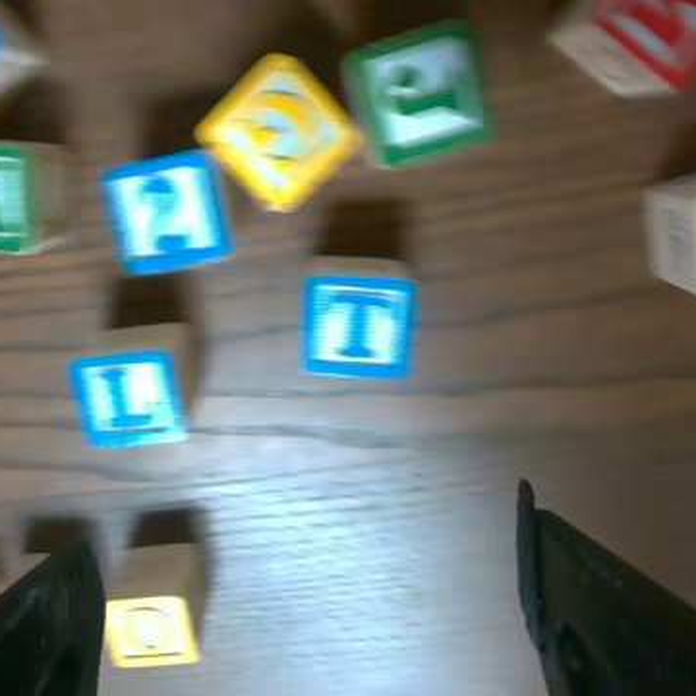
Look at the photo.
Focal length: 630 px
For my lab report, what is the width of the blue block at 163,192? No need to be exact. 3 centimetres
